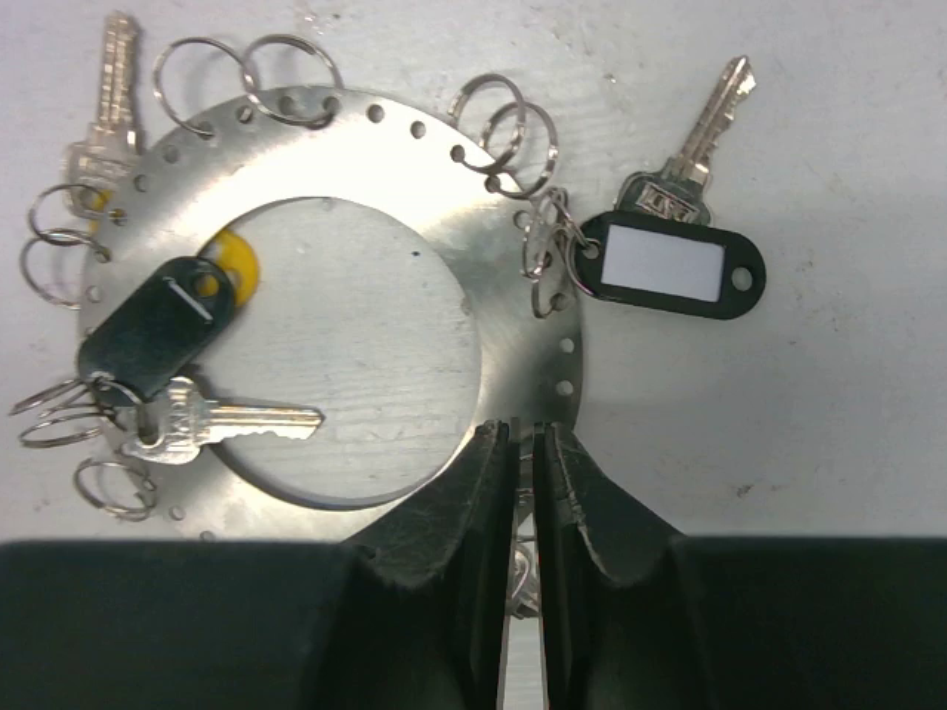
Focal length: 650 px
From the camera, how far is the silver key at pixel (660,193)? Give it in cm. Roughly is fine. Number only. 16
Can the hand, opened 1 cm, get around the black-tagged key at pixel (164,324)? no
Longest visible extent of the black-tagged key at pixel (164,324)? Give it in cm. Roughly is fine. Number only. 4
Can you measure the silver key at pixel (660,193) to the black-tagged key at pixel (164,324)? Give it in cm. Roughly is fine. Number only. 13
